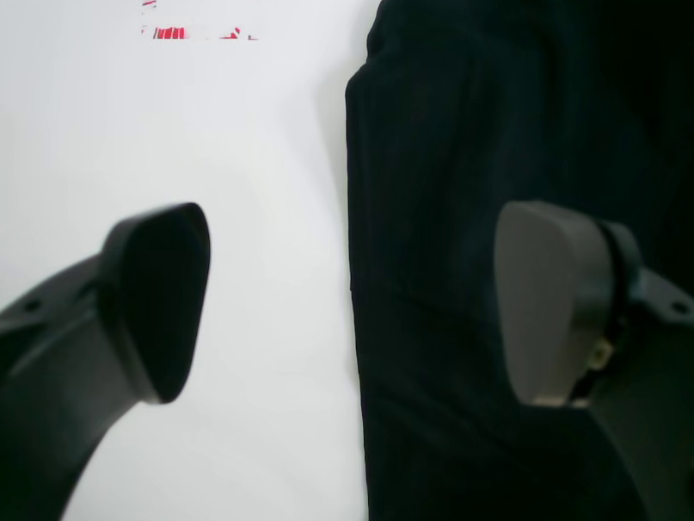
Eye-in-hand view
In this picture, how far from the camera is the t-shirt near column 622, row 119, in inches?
~10.6 in.
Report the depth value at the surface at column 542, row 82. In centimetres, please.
~27.8 cm.
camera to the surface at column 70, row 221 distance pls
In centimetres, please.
~30.4 cm.
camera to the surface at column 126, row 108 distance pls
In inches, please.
~12.2 in.
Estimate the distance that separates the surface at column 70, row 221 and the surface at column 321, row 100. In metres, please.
~0.177 m.
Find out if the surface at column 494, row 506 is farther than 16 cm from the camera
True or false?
True.
